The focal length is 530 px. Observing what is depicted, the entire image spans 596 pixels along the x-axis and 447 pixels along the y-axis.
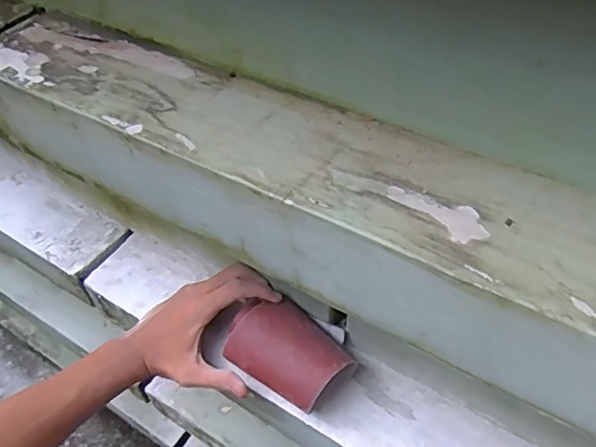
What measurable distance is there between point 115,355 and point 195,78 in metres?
0.29

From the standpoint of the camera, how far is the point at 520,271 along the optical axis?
24.3 cm

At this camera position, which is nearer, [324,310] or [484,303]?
[484,303]

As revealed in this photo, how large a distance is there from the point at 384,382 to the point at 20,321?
1.00 meters

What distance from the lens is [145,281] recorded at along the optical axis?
1.988 ft

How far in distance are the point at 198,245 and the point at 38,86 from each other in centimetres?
27.8

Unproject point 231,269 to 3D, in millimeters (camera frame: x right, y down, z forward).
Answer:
(-65, 45, 517)

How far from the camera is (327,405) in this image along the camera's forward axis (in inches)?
19.69

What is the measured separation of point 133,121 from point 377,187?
16.3 cm

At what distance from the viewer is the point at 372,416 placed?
0.49m

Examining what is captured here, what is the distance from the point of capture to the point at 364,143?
31.0cm

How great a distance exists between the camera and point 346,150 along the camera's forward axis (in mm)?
308

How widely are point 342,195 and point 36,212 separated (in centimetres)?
53.9

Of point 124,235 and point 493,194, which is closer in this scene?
point 493,194

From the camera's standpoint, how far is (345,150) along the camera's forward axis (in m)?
0.31

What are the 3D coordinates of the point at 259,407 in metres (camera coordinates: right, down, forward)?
(-0.039, 0.183, 0.526)

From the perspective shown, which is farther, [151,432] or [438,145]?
[151,432]

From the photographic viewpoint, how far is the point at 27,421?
0.42 metres

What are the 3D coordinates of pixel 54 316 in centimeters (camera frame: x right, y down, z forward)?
(-42.9, 16.3, 93.0)

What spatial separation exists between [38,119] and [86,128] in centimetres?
5.4

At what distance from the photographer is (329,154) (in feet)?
1.00

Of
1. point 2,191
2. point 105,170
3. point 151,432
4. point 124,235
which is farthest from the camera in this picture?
point 151,432

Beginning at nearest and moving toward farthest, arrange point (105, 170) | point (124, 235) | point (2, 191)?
1. point (105, 170)
2. point (124, 235)
3. point (2, 191)
